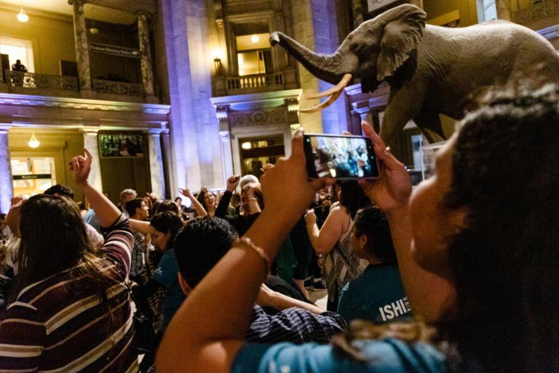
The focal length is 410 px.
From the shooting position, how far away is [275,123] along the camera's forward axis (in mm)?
17119

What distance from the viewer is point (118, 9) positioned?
17.4 metres

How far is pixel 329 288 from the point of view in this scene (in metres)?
3.20

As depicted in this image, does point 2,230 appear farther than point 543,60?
Yes

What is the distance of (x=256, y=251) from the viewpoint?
0.74 m

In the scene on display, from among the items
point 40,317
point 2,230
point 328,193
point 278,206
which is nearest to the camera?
point 278,206

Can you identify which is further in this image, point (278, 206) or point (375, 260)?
point (375, 260)

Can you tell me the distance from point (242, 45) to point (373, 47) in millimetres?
16028

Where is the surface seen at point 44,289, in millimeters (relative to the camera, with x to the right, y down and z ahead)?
(-910, 397, 1593)

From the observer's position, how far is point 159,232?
11.0 feet

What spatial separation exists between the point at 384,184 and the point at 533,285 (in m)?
0.60

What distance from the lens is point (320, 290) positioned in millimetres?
6583

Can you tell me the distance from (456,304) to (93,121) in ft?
57.3

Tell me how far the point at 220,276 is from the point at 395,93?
9.94ft

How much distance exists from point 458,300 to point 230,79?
17.2m

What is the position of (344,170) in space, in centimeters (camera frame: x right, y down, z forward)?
(16, -4, 102)

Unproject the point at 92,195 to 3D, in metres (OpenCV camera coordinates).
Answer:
(-0.99, 0.05, 2.17)

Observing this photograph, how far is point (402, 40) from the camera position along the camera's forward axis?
332 centimetres

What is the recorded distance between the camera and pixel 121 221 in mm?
2299

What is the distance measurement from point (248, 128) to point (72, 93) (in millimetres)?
6983

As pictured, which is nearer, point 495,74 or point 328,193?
point 495,74

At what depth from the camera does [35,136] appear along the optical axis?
17.2 meters

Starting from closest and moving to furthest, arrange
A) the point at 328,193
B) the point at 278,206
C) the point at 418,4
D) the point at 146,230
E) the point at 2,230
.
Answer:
the point at 278,206
the point at 146,230
the point at 328,193
the point at 2,230
the point at 418,4
